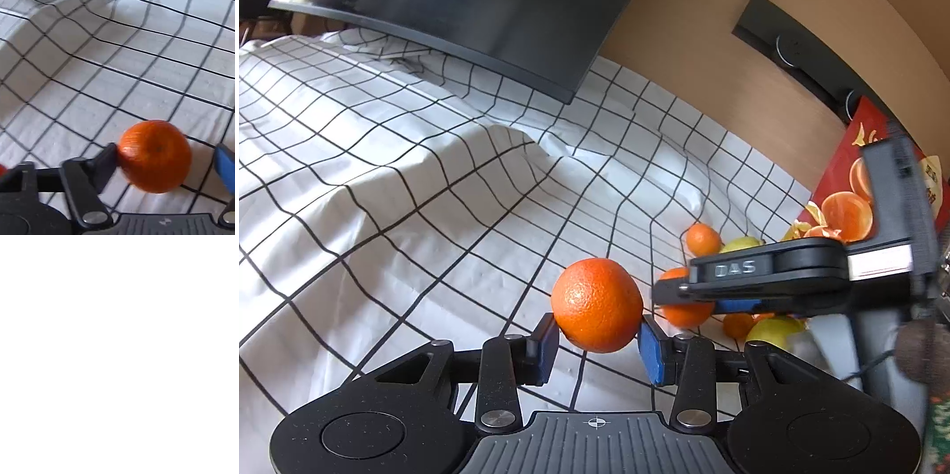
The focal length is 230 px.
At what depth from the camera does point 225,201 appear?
5.74 inches

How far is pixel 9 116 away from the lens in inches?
9.41

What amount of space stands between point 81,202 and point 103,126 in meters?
0.138

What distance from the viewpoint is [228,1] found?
0.221 metres

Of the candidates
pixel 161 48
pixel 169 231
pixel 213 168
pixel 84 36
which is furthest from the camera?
pixel 84 36

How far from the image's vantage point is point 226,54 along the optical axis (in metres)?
0.225

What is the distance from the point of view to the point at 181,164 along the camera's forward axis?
0.140 meters

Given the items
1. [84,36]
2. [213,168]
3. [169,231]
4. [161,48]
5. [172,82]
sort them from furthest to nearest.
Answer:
1. [84,36]
2. [161,48]
3. [172,82]
4. [213,168]
5. [169,231]

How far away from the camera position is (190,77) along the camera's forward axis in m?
0.217

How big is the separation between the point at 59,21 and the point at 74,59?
0.057 metres

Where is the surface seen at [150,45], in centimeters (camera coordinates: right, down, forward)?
(3.6, -8.0, 25.7)

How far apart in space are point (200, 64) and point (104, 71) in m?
0.100

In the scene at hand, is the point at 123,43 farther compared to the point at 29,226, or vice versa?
the point at 123,43

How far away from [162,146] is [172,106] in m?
0.072

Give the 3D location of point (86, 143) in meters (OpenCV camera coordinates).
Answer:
(-0.027, 0.022, 0.200)

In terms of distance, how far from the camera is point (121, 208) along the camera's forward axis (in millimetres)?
162

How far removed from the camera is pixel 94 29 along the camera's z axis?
0.952 feet

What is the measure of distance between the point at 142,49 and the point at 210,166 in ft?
0.500

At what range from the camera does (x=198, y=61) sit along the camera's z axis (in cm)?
22.8

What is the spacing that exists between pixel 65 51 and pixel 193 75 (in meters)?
0.155

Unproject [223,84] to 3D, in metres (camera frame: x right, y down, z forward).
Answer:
(0.098, -0.030, 0.204)

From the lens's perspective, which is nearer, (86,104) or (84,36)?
(86,104)

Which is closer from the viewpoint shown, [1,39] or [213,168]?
[213,168]
